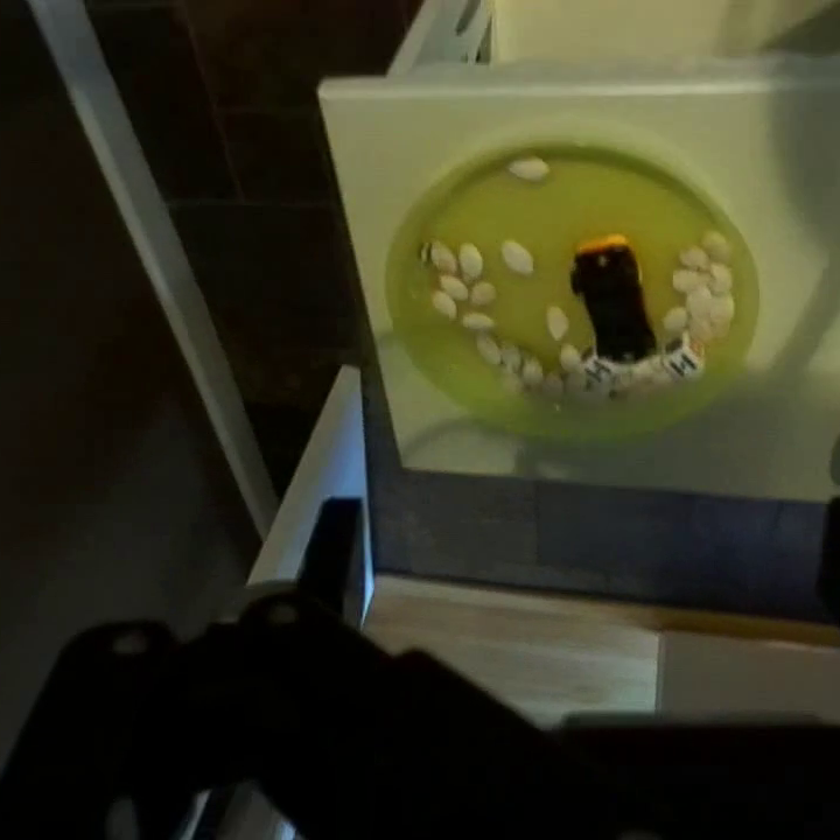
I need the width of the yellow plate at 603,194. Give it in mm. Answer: 187 millimetres
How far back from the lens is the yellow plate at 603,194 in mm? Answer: 396 millimetres
